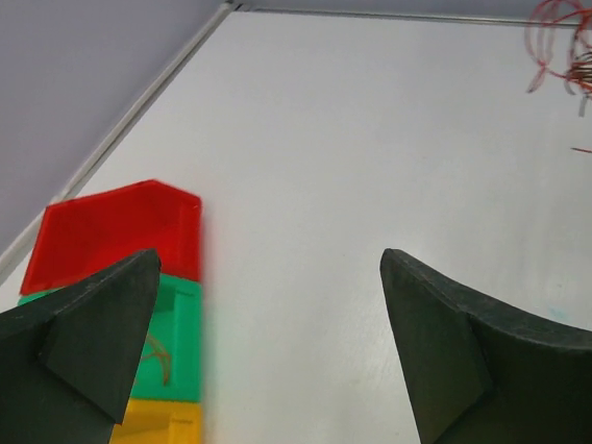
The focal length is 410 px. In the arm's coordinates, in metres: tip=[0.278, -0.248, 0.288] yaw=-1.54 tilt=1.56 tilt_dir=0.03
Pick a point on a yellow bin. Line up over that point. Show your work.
Yellow bin: pixel (158, 427)
Where the gripper would land: (354, 416)
Error right in the image ≈ -0.180 m
Error up in the image ≈ -0.003 m
Image right, in the arm's axes = (cos(yaw), sin(yaw)) = (cos(-1.54), sin(-1.54)) = (0.031, -1.000)
Image up, in the arm's axes = (-sin(yaw), cos(yaw)) = (1.000, 0.031)
Move = error right · image right + error up · image up = -0.180 · (0.031, -1.000) + (-0.003) · (1.000, 0.031) = (-0.009, 0.180) m
Target = tip + move = (0.278, -0.248) + (-0.009, 0.180) = (0.269, -0.068) m
Length of the move = √((-0.009)² + 0.180²) = 0.180 m
Lined up to begin with (within 0.02 m)? 0.180 ≥ 0.02, so no
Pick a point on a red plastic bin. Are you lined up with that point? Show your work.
Red plastic bin: pixel (93, 231)
Where the gripper would land: (354, 416)
Error right in the image ≈ -0.300 m
Error up in the image ≈ 0.221 m
Image right, in the arm's axes = (cos(yaw), sin(yaw)) = (cos(-1.54), sin(-1.54)) = (0.031, -1.000)
Image up, in the arm's axes = (-sin(yaw), cos(yaw)) = (1.000, 0.031)
Move = error right · image right + error up · image up = -0.300 · (0.031, -1.000) + 0.221 · (1.000, 0.031) = (0.212, 0.307) m
Target = tip + move = (0.278, -0.248) + (0.212, 0.307) = (0.490, 0.059) m
Length of the move = √(0.212² + 0.307²) = 0.373 m
Lined up (within 0.02 m)? 0.373 ≥ 0.02, so no
